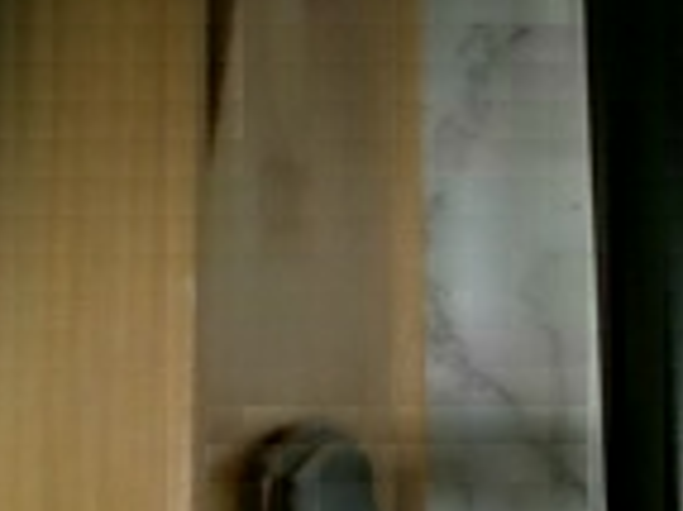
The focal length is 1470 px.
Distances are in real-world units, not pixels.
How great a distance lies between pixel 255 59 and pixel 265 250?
0.023 meters

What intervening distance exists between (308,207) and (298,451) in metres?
0.034

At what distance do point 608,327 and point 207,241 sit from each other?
2.15 inches

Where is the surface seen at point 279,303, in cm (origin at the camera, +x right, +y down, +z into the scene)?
(-0.7, 0.6, 17.9)

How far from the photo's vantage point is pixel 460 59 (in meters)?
0.274

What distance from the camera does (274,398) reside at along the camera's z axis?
0.176 metres

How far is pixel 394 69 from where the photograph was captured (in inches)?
9.86

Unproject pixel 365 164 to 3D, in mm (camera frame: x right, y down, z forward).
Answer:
(4, -14, 228)

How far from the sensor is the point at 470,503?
0.270 m

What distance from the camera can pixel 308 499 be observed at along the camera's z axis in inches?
6.85

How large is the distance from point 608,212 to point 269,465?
0.050 m

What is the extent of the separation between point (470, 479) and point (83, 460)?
135 millimetres

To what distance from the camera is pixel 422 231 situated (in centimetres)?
26.9

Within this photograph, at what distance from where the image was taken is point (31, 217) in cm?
14.8

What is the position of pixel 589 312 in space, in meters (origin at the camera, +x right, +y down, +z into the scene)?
(0.045, 0.011, 0.267)

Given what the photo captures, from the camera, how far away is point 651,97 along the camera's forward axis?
175 mm

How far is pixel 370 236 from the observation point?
23.1 centimetres
